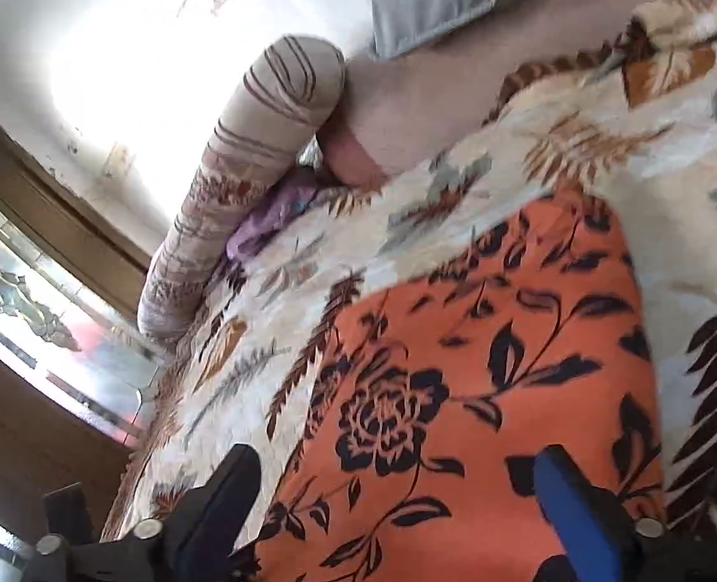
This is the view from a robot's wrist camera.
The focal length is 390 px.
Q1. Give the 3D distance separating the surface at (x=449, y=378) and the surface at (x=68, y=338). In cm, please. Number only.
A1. 120.1

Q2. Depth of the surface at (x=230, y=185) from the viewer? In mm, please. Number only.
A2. 583

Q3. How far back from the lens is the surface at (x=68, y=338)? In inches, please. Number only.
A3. 37.3

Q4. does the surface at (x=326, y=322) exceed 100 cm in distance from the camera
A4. No

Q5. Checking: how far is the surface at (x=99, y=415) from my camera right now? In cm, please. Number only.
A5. 93.4

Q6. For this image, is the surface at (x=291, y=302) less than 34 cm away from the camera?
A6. No

